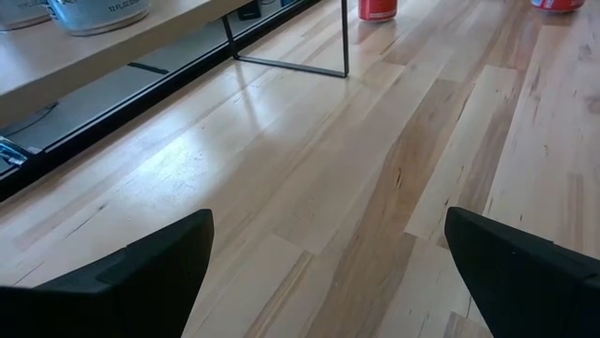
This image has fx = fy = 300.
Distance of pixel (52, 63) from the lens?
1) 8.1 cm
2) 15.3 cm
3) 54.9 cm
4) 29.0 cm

2

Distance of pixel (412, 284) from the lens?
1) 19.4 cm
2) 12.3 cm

1

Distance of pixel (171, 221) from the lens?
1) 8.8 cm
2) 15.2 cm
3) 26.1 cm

3

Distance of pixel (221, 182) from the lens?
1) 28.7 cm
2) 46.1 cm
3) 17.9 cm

1

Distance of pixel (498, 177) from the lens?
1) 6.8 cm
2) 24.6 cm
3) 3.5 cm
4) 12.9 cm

2

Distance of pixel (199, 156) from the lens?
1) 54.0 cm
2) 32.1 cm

2

